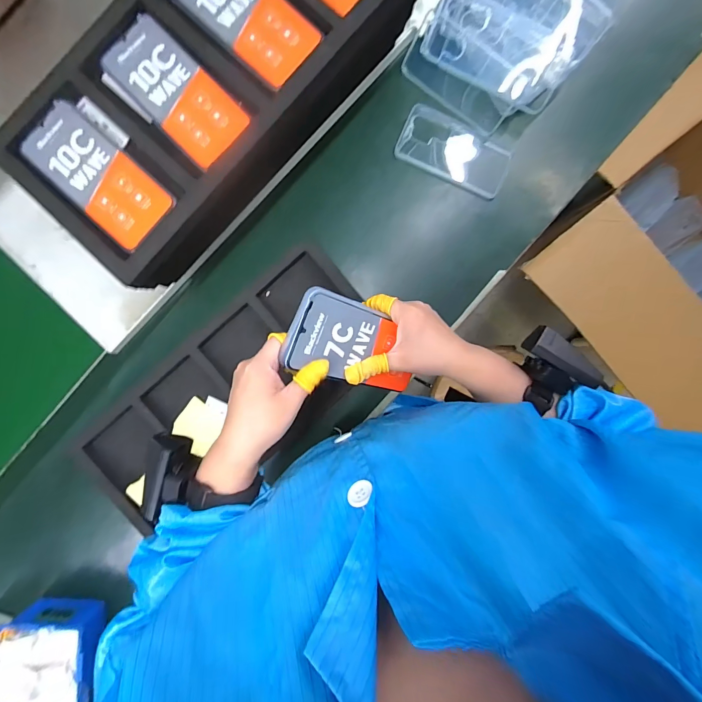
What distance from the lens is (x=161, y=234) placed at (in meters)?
0.38

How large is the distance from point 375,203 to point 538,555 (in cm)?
51.1

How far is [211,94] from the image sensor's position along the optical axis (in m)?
0.38

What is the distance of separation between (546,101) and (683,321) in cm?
52.9

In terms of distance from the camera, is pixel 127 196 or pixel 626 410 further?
pixel 127 196

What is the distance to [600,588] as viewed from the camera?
0.16 metres

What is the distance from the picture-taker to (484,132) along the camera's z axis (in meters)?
0.53

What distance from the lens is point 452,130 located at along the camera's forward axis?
53.1cm

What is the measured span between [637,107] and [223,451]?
0.75 metres

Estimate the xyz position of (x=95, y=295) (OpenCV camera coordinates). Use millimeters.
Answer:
(-391, -84, 535)

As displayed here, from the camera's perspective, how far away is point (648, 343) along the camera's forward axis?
2.747 feet

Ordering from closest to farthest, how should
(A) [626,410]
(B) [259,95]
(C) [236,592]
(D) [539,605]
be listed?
1. (D) [539,605]
2. (C) [236,592]
3. (A) [626,410]
4. (B) [259,95]

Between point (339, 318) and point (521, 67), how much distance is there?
19.39 inches

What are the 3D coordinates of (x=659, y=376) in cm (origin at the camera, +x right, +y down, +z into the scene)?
(73.9, 6.0, 83.8)

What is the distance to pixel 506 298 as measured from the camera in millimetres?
1276

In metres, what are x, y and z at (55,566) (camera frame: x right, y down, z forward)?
(-0.486, 0.355, 0.575)

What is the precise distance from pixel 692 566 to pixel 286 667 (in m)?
0.19

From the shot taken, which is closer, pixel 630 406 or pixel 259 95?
pixel 630 406

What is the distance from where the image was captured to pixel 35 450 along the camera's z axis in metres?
0.56

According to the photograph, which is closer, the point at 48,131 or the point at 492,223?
the point at 48,131

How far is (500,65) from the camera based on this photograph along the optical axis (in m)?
0.51

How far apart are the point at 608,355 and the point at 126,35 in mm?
1184

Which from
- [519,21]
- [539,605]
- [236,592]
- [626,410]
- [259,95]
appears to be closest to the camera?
[539,605]
